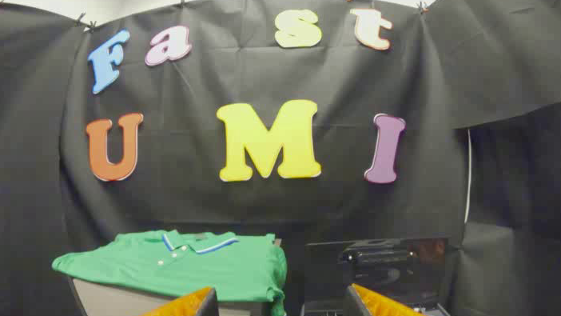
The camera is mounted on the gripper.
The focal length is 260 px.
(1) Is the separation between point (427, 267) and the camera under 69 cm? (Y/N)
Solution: Y
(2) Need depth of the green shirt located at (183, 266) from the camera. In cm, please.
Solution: 38
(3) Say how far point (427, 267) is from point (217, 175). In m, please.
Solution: 0.74
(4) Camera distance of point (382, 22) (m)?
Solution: 0.94
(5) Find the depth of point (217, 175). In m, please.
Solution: 0.90
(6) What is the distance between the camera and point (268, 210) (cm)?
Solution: 90
